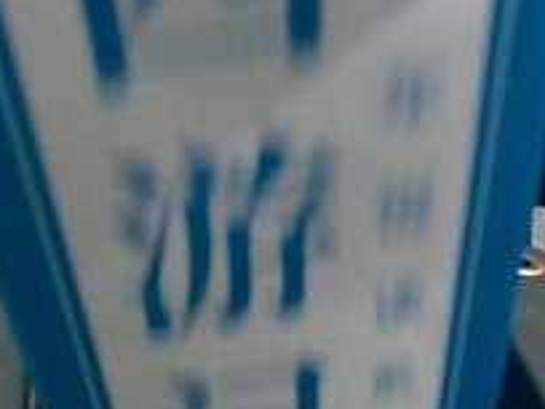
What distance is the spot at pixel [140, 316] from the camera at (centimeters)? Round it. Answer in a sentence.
That's 5 centimetres.
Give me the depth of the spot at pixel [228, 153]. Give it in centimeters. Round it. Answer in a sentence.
The spot at pixel [228, 153] sits about 5 centimetres away.
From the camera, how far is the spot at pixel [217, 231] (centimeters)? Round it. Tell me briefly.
Close to 5 centimetres.
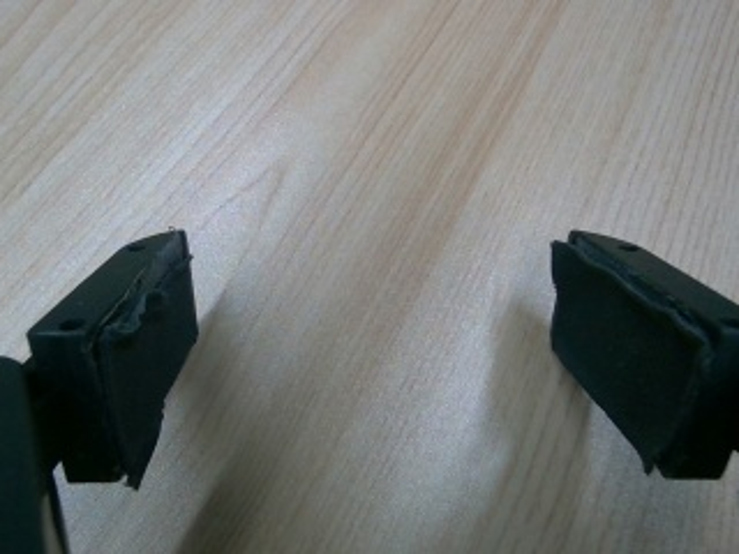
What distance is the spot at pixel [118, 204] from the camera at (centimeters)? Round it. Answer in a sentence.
That's 11 centimetres.
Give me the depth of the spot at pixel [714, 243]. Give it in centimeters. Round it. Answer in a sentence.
The spot at pixel [714, 243] sits about 12 centimetres away.
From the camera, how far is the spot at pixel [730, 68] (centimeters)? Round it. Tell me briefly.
Close to 14 centimetres.
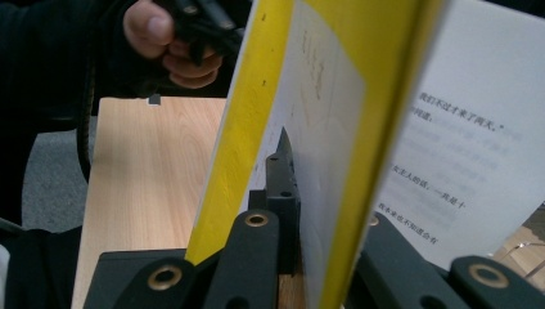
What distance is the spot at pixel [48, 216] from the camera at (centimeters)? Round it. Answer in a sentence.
That's 100 centimetres.
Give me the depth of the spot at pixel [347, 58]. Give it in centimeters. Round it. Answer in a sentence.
The spot at pixel [347, 58] sits about 6 centimetres away.
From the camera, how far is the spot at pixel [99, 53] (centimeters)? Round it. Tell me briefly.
Close to 26 centimetres.
